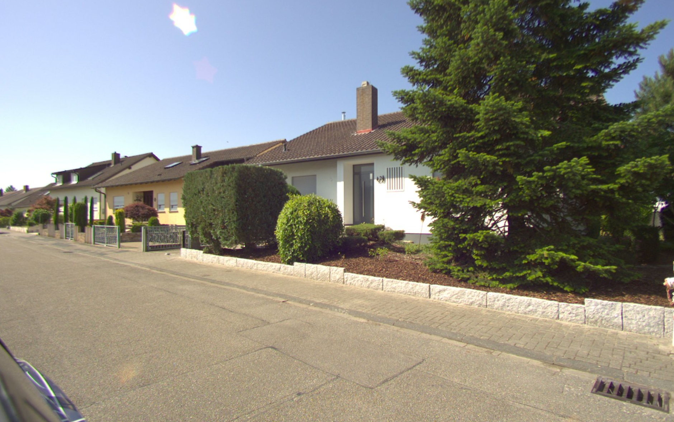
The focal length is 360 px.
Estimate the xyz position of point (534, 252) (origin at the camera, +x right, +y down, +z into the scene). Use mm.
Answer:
(3323, 673, 6062)

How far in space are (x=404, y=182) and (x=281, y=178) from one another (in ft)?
14.2

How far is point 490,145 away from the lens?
6486 mm

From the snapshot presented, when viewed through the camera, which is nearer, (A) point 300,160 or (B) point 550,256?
(B) point 550,256

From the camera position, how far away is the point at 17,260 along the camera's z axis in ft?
42.2

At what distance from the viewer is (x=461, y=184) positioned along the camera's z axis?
21.2 ft

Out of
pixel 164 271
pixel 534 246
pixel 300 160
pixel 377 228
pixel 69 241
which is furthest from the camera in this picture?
pixel 69 241

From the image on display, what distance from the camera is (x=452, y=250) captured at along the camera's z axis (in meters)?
7.00

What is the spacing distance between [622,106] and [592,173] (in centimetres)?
255

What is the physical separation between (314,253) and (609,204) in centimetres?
633

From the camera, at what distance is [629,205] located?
19.8 ft

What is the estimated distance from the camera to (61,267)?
10681 mm

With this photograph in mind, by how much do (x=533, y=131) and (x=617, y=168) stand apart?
1.67 metres

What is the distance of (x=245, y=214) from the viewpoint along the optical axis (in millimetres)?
10726

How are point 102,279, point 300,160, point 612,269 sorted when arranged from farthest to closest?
point 300,160, point 102,279, point 612,269

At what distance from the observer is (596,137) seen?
6016mm

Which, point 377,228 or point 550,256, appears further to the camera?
point 377,228

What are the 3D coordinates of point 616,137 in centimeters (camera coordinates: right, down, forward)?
(435, -111, 563)

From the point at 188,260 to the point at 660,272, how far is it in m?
12.4

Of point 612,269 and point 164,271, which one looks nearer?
point 612,269

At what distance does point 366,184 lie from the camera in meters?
14.4

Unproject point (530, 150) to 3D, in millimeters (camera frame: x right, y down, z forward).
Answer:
(3180, -970, 5939)

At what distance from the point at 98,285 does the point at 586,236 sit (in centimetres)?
979
